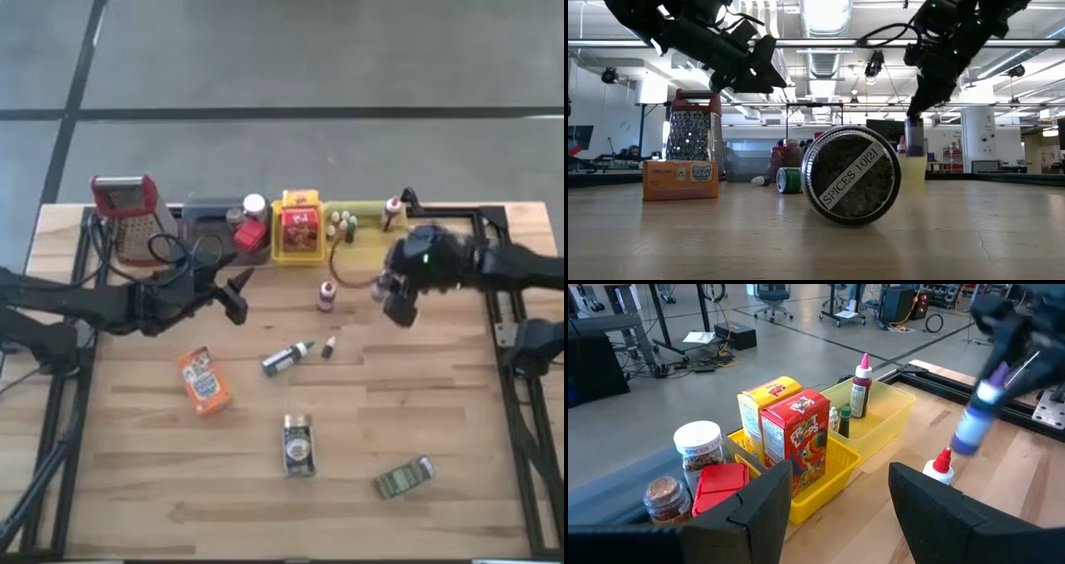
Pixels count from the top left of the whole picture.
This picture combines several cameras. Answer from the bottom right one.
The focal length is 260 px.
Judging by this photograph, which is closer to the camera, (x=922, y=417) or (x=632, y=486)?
(x=632, y=486)

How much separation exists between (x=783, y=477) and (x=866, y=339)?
12.627 feet

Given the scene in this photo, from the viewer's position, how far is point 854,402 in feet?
1.578

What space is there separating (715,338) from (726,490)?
3208 millimetres

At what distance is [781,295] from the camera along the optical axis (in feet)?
12.867

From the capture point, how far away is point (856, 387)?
1.521ft

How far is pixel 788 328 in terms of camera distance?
12.908ft

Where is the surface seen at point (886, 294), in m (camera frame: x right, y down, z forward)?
(1.099, -2.035, 4.061)

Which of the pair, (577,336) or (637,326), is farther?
(637,326)

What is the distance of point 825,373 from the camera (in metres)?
2.713

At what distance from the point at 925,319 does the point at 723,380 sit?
3.842 metres

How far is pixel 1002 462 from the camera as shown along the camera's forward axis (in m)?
0.407

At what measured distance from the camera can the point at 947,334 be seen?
158.14 inches

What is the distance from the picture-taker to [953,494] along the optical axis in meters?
0.074

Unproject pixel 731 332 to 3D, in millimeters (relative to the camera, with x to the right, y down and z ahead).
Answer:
(-1002, -1072, 3051)

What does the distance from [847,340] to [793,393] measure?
11.408 ft

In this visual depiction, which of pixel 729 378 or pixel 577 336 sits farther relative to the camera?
pixel 729 378

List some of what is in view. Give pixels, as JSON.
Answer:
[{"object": "yellow tray", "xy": [828, 476]}]
